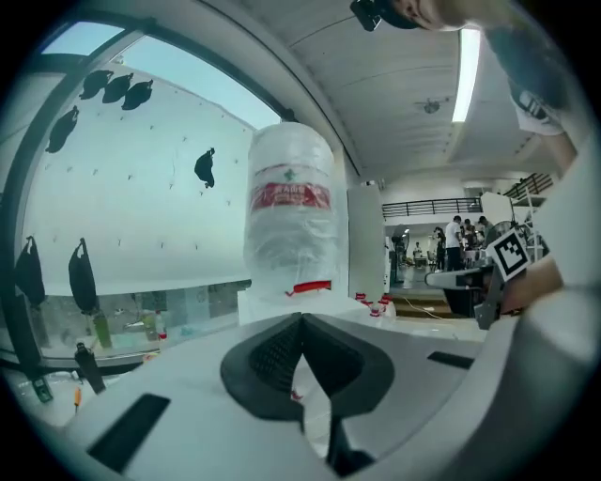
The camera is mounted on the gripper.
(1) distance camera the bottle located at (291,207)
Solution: The bottle located at (291,207) sits about 29 cm away.
